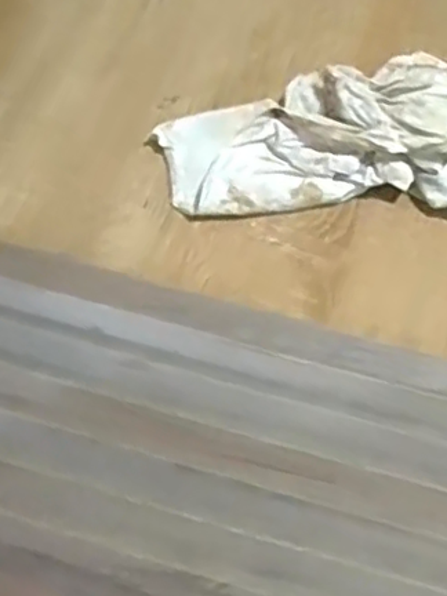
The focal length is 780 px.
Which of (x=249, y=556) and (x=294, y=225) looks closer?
(x=249, y=556)

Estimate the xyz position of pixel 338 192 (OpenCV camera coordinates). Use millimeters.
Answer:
(82, -76, 552)

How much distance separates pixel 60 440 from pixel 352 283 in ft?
0.727

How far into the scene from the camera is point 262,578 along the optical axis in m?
0.379

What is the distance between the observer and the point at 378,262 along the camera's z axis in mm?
537

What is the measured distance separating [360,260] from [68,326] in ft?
0.684

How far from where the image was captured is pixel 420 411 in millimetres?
430

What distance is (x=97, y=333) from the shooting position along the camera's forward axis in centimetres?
44.0

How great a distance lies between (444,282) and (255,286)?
0.129 m

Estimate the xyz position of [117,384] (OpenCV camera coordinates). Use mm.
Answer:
(-57, 45, 429)

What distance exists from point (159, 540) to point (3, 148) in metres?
0.316

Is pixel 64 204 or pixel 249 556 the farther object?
pixel 64 204

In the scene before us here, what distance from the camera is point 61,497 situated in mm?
398

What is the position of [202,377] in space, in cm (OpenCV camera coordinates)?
(-1.2, 4.2, 43.3)

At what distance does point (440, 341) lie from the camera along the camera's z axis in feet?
1.653

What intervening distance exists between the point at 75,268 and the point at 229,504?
180mm

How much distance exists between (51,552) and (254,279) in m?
0.217

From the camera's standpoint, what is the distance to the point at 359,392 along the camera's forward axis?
0.434 metres

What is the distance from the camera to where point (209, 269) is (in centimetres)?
52.8

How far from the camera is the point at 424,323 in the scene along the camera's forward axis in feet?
1.677
